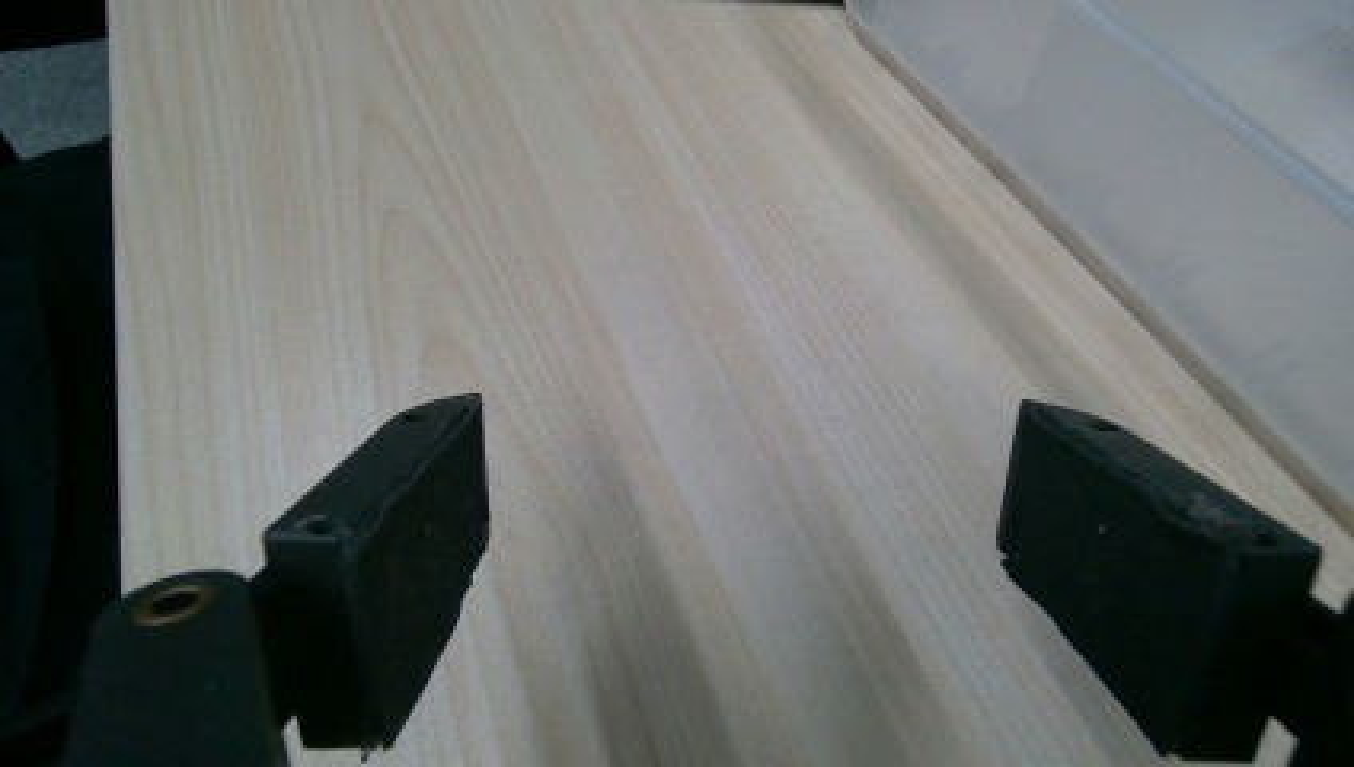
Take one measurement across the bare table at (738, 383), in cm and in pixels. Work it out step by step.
Physical size: about 23.7 cm
Edge pixels: (119, 383), (1195, 383)
Apparent size = 1195 - 119 = 1076 px
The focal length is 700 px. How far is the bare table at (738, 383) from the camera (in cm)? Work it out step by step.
Distance = focal length * physical size / apparent size = 700 * 23.7 / 1076 = 15.4 cm
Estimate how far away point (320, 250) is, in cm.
17.3
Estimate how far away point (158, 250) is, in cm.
17.5
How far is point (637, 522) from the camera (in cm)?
13.6
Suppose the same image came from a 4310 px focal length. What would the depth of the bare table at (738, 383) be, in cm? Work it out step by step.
Distance = focal length * physical size / apparent size = 4310 * 23.7 / 1076 = 94.9 cm
